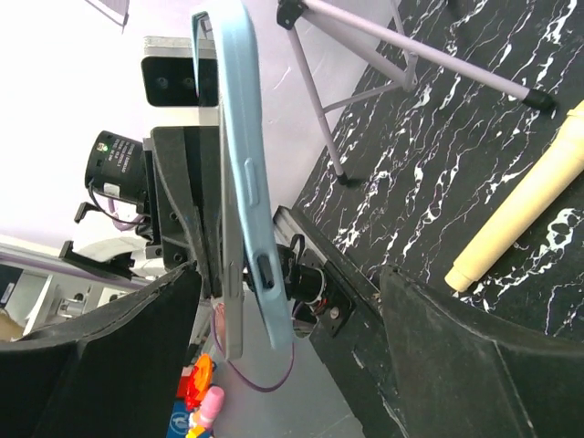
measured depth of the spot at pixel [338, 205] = 0.69 metres
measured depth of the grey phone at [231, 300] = 0.15 metres
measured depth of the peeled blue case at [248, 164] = 0.12 metres
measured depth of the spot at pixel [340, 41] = 0.49 metres
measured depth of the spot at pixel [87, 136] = 0.70 metres
